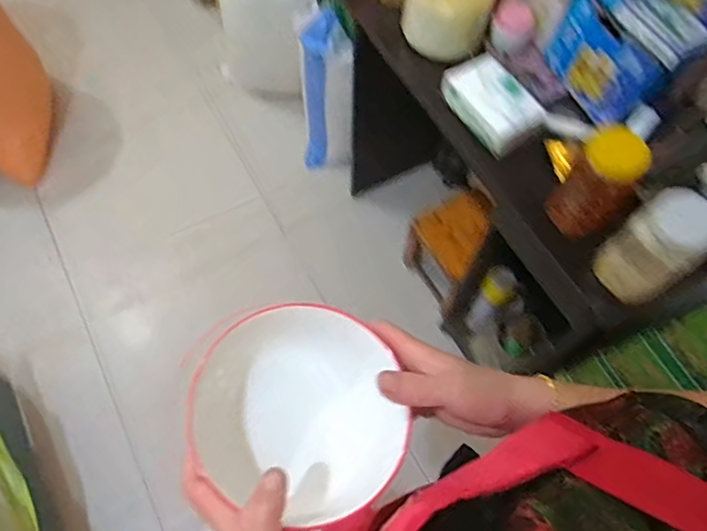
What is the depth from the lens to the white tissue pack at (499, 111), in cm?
84.2
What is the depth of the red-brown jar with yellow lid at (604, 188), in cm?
72.1
